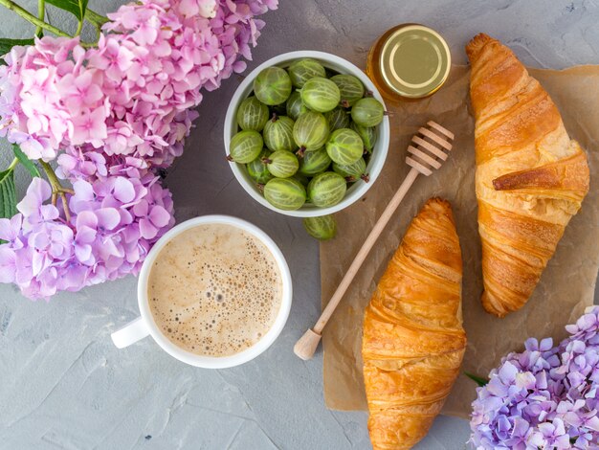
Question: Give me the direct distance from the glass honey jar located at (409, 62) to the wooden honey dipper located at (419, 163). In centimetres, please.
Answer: The distance is about 6.1 cm.

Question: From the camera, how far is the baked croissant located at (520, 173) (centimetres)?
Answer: Looks like 52.4 cm.

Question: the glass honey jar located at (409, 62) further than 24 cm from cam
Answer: Yep

